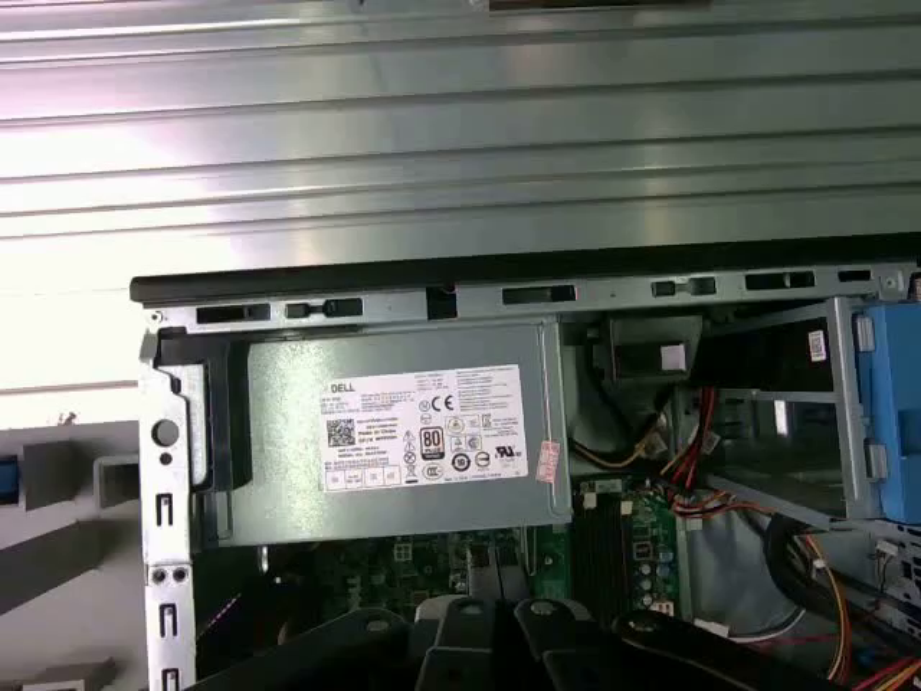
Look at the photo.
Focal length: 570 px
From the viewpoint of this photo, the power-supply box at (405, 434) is 22 cm away.
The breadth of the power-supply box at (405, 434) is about 8 cm.
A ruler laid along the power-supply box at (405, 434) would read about 12 cm.
